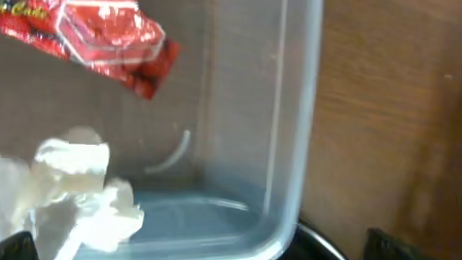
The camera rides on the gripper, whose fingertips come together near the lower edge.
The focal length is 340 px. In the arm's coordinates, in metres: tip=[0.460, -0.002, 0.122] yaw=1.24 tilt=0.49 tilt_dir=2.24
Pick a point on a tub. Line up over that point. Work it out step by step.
Tub: at (304, 99)
Going straight down, the gripper lands at: (145, 172)
Error right in the picture ≈ 0.050 m
Error up in the picture ≈ 0.045 m
Picture right, in the arm's axes = (cos(yaw), sin(yaw)) = (cos(1.24), sin(1.24)) = (0.325, 0.946)
Picture up, in the arm's axes = (-sin(yaw), cos(yaw)) = (-0.946, 0.325)
Move = error right × picture right + error up × picture up = 0.050 × (0.325, 0.946) + 0.045 × (-0.946, 0.325) = (-0.026, 0.062) m
New position = tip + move = (0.460, -0.002) + (-0.026, 0.062) = (0.434, 0.060) m
Length of the move = √((-0.026)² + 0.062²) = 0.067 m
Lined up to begin with (within 0.02 m)? 0.067 ≥ 0.02, so no
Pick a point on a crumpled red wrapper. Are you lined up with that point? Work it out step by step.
Crumpled red wrapper: at (57, 15)
Going straight down, the gripper lands at: (145, 172)
Error right in the picture ≈ -0.050 m
Error up in the picture ≈ 0.088 m
Picture right, in the arm's axes = (cos(yaw), sin(yaw)) = (cos(1.24), sin(1.24)) = (0.325, 0.946)
Picture up, in the arm's axes = (-sin(yaw), cos(yaw)) = (-0.946, 0.325)
Move = error right × picture right + error up × picture up = -0.050 × (0.325, 0.946) + 0.088 × (-0.946, 0.325) = (-0.099, -0.019) m
New position = tip + move = (0.460, -0.002) + (-0.099, -0.019) = (0.361, -0.021) m
Length of the move = √((-0.099)² + (-0.019)²) = 0.101 m
Lined up (within 0.02 m)? 0.101 ≥ 0.02, so no
